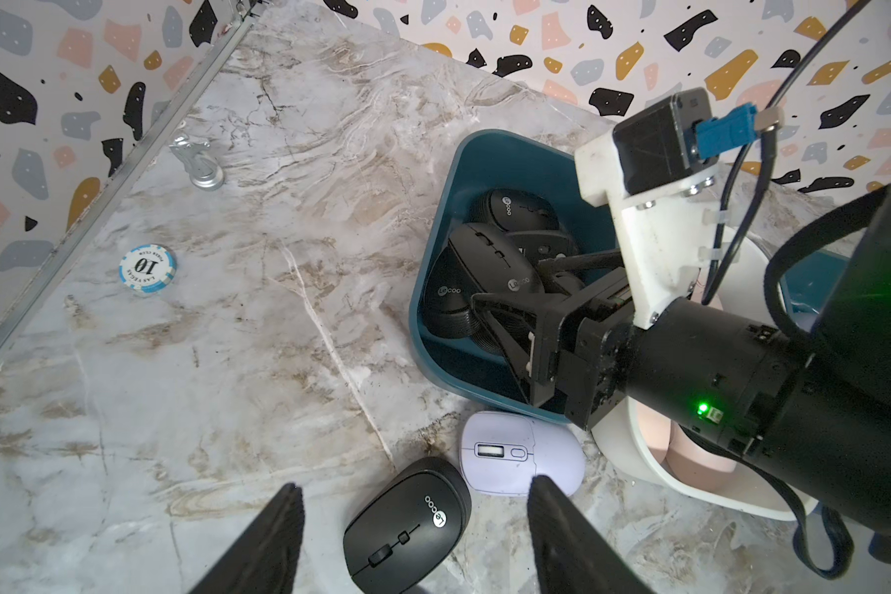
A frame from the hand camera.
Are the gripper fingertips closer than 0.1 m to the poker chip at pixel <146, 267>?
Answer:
no
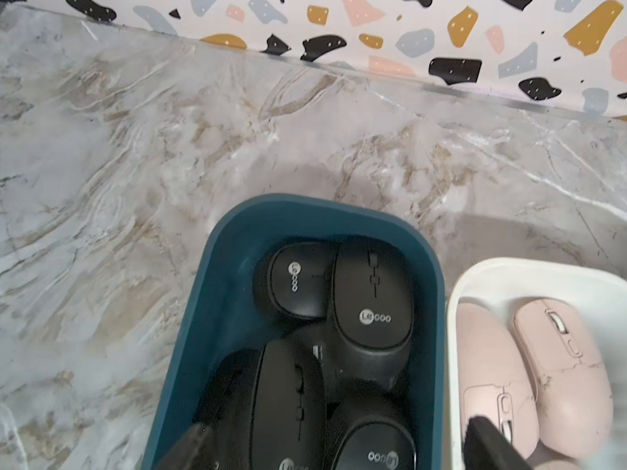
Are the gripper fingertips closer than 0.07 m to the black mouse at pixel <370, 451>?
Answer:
no
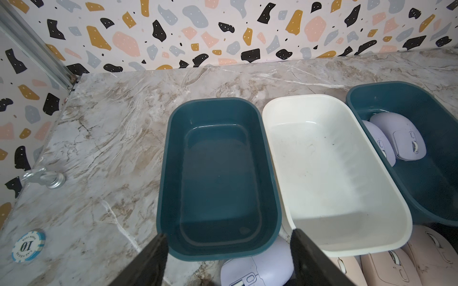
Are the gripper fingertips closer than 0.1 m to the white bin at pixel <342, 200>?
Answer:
no
